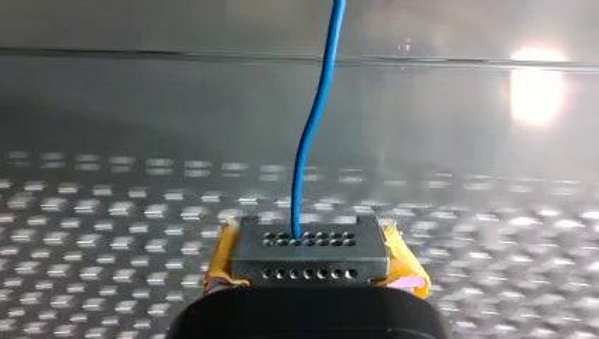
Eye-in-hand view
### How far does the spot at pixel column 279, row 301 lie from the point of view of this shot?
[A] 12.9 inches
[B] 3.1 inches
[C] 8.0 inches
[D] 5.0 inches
B

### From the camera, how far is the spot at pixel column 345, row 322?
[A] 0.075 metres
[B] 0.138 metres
A

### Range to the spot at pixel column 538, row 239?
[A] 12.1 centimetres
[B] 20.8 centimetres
B

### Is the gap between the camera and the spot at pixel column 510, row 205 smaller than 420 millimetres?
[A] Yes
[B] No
A

